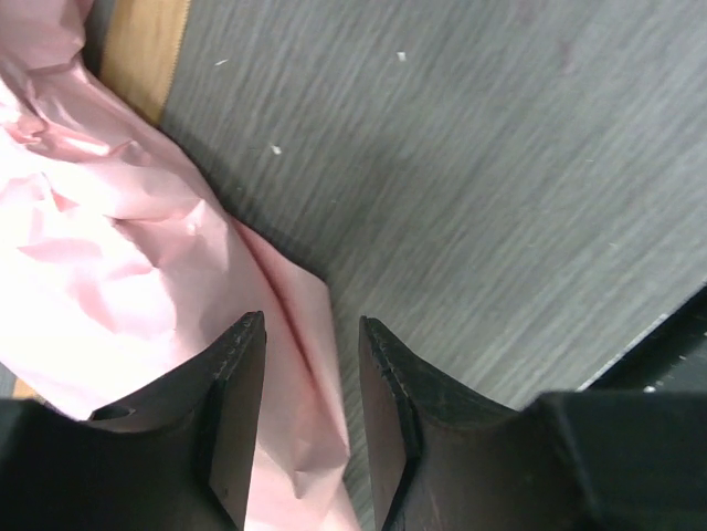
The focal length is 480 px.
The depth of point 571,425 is 1.4 inches.
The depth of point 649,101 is 5.1 inches.
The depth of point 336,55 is 5.7 inches.
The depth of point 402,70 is 5.6 inches.
